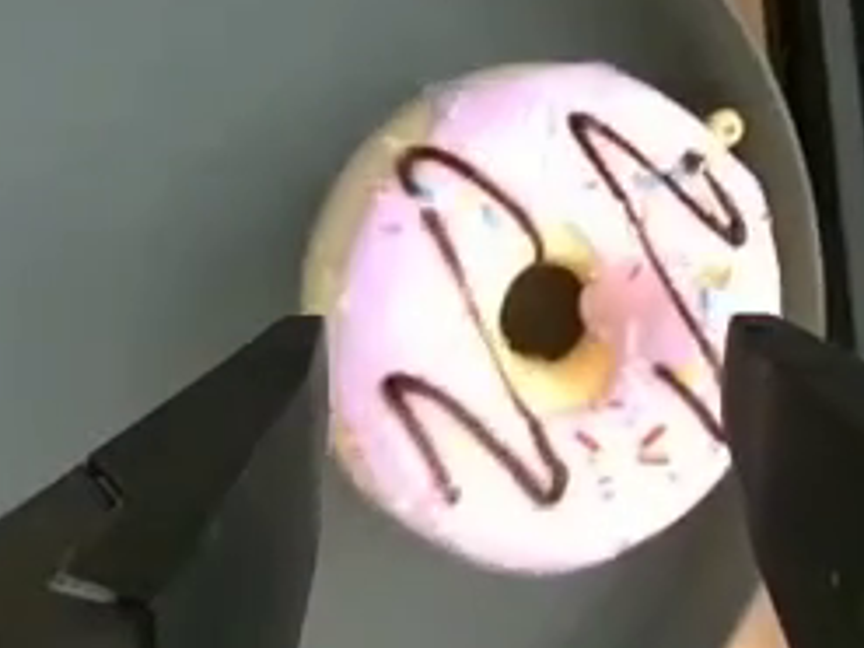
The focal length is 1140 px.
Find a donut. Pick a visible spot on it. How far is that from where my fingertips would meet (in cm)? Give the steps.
Where the fingertips would meet: pixel (552, 379), depth ≈ 10.9 cm
Donut: pixel (536, 271), depth ≈ 18.8 cm
Ahead = object depth - fingertip depth = 18.8 - 10.9 = 7.9 cm
Right of the fingertips ≈ 0.5 cm
Down from the fingertips ≈ -0.4 cm
Straight-line distance = √(ahead² + right² + down²) = √(7.9² + 0.5² + (-0.4)²) = 7.9 cm
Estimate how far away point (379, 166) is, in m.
0.18
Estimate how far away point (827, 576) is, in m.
0.09
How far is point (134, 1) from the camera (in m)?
0.20
